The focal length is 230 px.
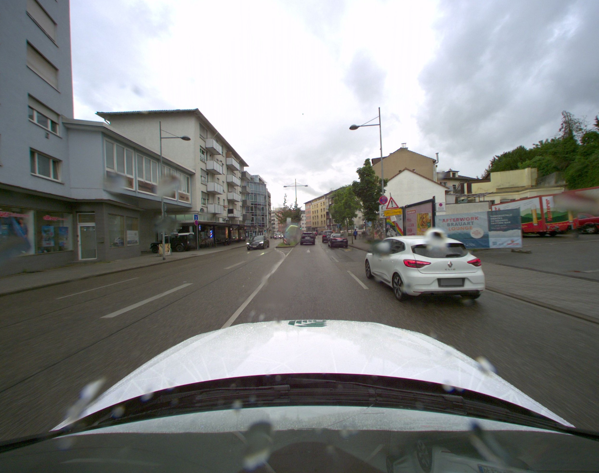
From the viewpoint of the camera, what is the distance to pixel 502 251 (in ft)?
35.4

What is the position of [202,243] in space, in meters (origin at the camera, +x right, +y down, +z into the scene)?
(-12.14, 0.82, 29.48)

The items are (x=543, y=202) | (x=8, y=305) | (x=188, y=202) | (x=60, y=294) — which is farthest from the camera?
(x=188, y=202)

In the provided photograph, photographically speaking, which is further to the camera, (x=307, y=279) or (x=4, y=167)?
(x=4, y=167)

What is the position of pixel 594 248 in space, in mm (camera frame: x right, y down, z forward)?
(12405, 481, 9518)

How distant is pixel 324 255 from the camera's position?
1531cm

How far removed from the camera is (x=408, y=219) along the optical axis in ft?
51.3

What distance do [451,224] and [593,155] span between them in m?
36.6

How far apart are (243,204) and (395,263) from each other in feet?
144

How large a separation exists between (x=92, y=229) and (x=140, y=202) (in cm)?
735

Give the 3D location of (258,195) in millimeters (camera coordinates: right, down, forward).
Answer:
(-11695, -11698, 67344)

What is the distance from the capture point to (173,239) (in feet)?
85.0

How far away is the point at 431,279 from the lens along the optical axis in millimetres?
4379

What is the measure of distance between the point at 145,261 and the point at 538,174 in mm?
61703

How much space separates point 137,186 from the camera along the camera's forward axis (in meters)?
18.9

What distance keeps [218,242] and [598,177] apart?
5074cm

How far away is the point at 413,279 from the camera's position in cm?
453

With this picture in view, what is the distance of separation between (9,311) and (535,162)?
67626 mm

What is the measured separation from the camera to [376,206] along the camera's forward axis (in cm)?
1772

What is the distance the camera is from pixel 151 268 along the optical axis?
1265 cm

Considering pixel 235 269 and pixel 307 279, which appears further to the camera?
pixel 235 269

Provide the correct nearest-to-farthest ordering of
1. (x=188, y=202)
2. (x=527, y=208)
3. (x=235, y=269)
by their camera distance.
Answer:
(x=235, y=269)
(x=527, y=208)
(x=188, y=202)

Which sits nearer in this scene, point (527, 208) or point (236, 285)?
point (236, 285)
